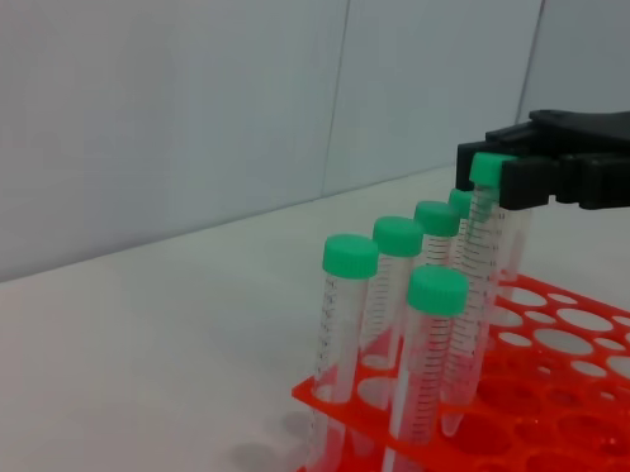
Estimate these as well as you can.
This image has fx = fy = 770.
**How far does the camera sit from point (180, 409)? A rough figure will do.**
38 centimetres

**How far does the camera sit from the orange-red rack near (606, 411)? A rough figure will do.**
33 centimetres

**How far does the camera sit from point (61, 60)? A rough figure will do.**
46 centimetres

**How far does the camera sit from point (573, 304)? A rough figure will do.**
43 centimetres

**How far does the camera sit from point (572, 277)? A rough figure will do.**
62 centimetres

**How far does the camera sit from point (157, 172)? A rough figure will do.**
55 centimetres

